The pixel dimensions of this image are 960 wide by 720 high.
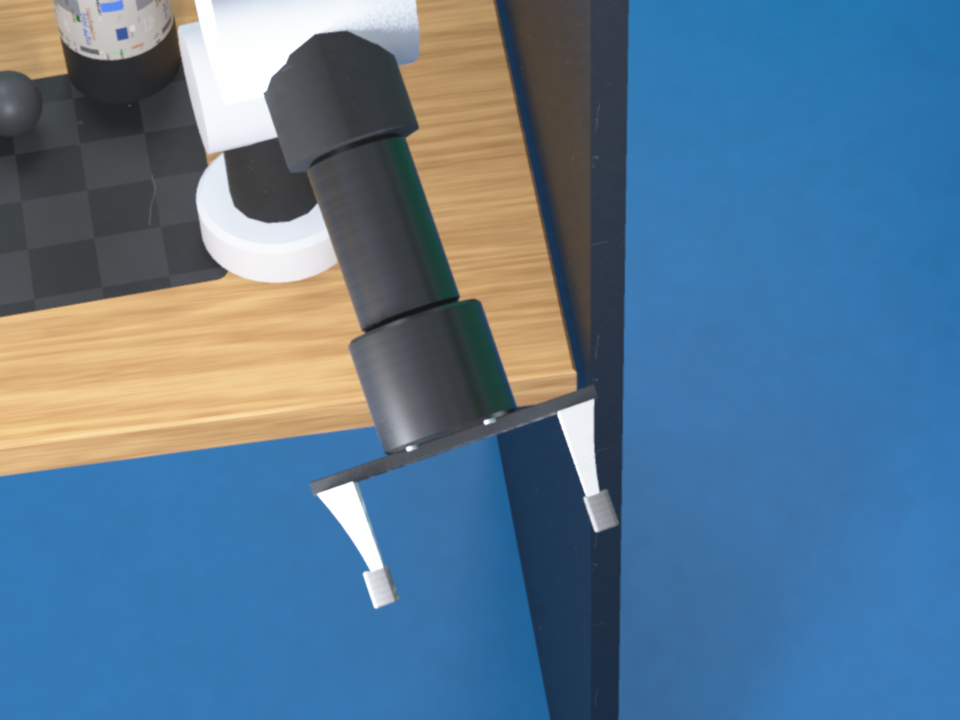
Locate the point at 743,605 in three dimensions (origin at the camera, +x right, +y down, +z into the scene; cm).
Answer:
(22.9, 21.4, 238.0)

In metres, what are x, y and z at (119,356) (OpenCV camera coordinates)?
(-0.219, -0.002, 1.662)

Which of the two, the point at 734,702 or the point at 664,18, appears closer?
the point at 734,702

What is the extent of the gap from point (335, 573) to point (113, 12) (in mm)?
800

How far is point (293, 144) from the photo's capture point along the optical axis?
114.6cm

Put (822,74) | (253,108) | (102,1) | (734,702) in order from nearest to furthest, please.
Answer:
1. (253,108)
2. (102,1)
3. (734,702)
4. (822,74)

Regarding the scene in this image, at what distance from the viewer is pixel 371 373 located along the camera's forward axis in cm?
114.0

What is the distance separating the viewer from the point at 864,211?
2.666m

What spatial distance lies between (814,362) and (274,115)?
1.454 metres

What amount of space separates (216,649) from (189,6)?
0.710 meters

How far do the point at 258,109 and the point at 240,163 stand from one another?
63 mm

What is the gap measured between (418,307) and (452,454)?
1360 mm

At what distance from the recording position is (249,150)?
163.2 cm

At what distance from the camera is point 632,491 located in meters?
2.461

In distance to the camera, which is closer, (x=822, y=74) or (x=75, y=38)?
(x=75, y=38)

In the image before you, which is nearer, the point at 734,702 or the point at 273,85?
the point at 273,85

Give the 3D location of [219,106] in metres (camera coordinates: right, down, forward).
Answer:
(-0.151, -0.147, 1.582)

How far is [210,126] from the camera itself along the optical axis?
1.588m

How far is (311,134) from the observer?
1139 millimetres

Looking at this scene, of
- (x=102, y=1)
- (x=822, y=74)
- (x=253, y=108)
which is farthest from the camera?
(x=822, y=74)

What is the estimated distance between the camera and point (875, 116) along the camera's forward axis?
9.013 ft

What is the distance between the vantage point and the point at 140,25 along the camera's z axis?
175.2 centimetres

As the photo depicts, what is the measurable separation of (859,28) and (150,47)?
122.6 centimetres
